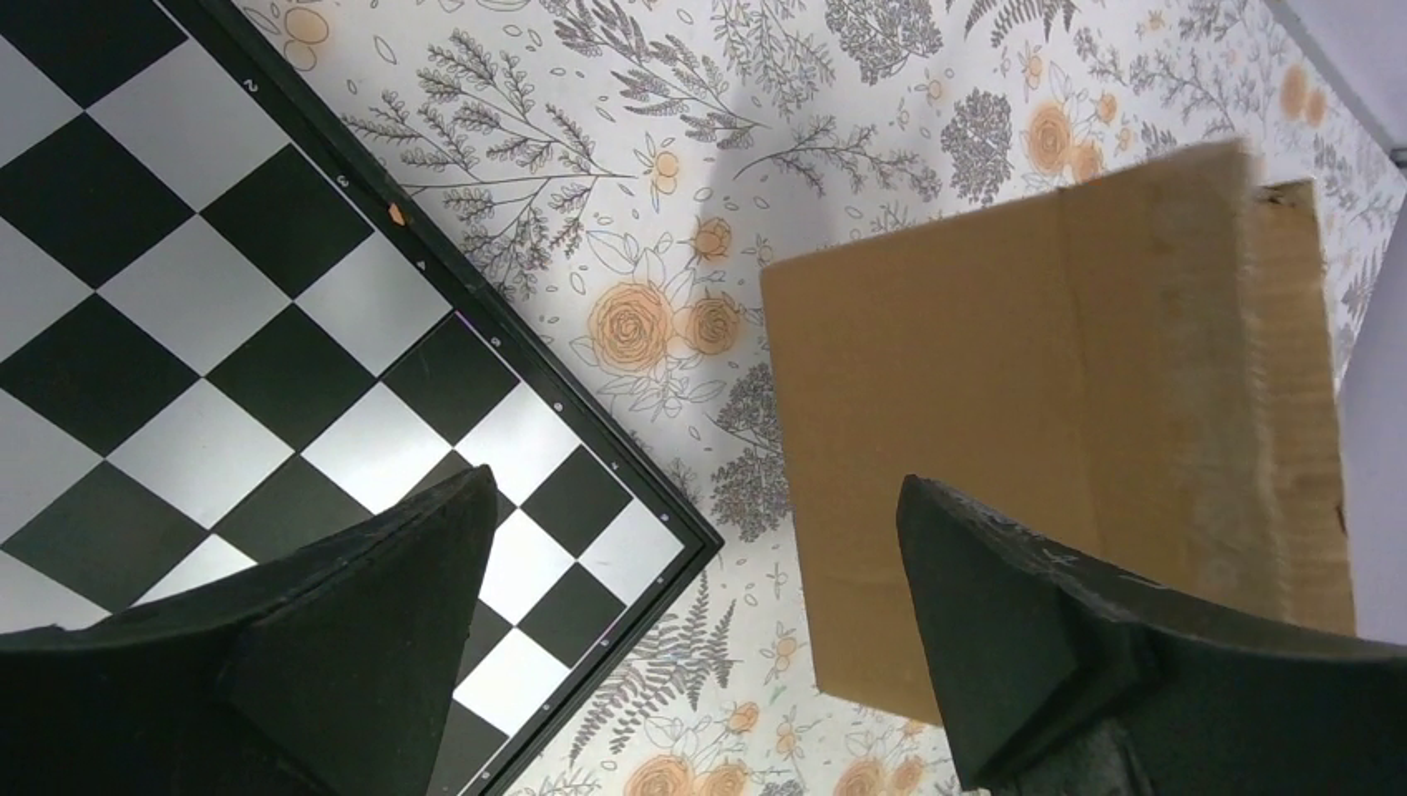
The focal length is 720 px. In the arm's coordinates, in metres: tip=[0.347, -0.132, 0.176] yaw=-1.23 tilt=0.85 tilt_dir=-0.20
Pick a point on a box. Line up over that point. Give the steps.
Box: pixel (1052, 349)
Going straight down, the gripper lands at: (511, 399)
Gap right in the image ≈ 0.121 m
Gap up in the image ≈ 0.025 m
Image right, in the arm's axes = (cos(yaw), sin(yaw)) = (cos(-1.23), sin(-1.23)) = (0.334, -0.942)
Image up, in the arm's axes = (-sin(yaw), cos(yaw)) = (0.942, 0.334)
Move = gap right · image right + gap up · image up = 0.121 · (0.334, -0.942) + 0.025 · (0.942, 0.334) = (0.064, -0.106) m
New position = tip + move = (0.347, -0.132) + (0.064, -0.106) = (0.411, -0.238) m
Distance to move = √(0.064² + (-0.106)²) = 0.124 m
Lined up before the move (within 0.02 m)? 0.124 ≥ 0.02, so no
